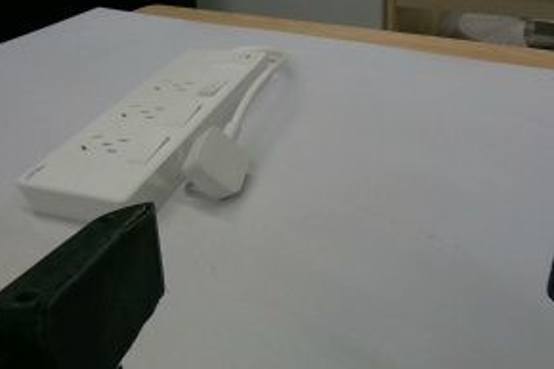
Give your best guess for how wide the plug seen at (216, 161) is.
3.7 cm
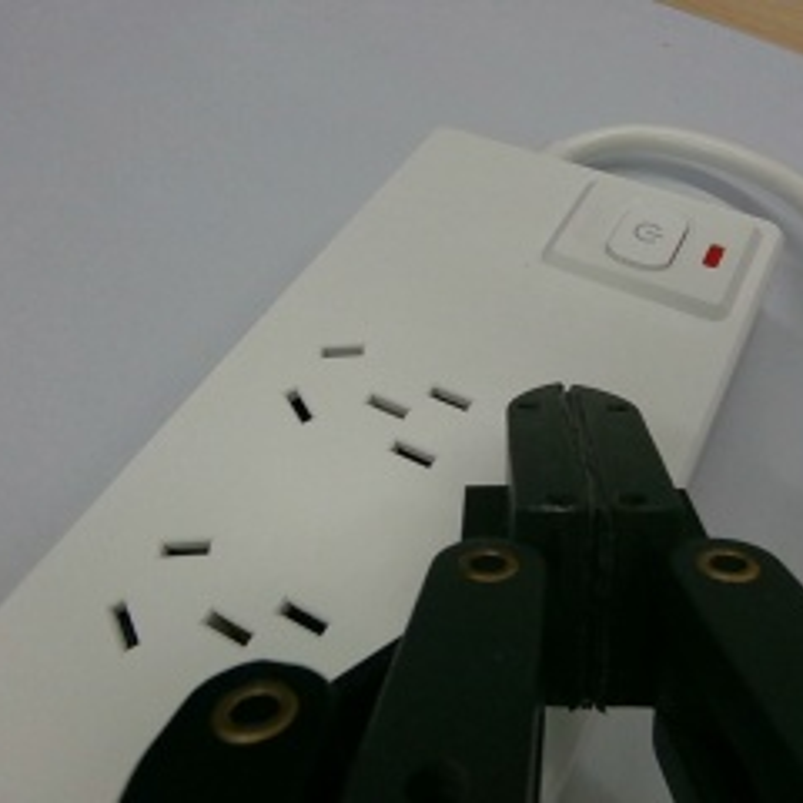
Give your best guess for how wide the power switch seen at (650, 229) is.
1.2 cm
